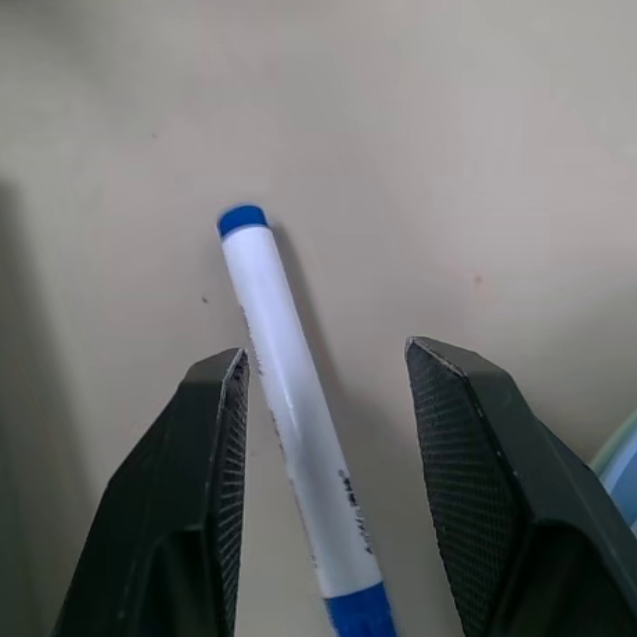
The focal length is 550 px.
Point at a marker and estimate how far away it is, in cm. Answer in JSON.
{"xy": [349, 578], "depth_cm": 11.1}
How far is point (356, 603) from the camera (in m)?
0.110
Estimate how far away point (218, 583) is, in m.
0.063
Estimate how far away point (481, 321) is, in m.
0.140
